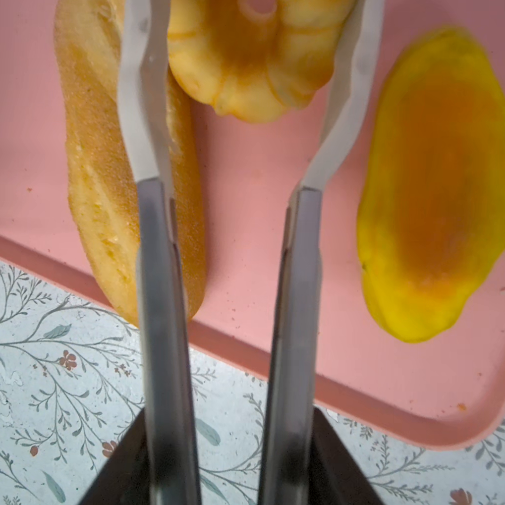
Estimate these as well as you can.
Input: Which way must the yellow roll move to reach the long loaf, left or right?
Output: Left.
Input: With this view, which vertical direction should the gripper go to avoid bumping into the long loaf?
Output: Down.
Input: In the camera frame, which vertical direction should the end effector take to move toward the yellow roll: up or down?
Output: Up.
